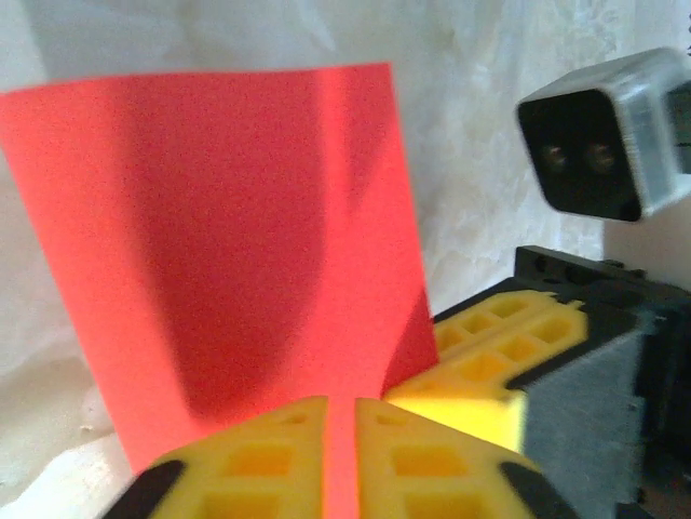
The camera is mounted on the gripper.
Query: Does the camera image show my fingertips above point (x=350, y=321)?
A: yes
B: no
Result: B
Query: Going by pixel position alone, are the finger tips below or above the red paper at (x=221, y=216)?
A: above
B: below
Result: B
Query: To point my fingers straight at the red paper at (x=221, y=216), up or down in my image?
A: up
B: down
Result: A
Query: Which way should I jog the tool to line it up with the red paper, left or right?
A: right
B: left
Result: B
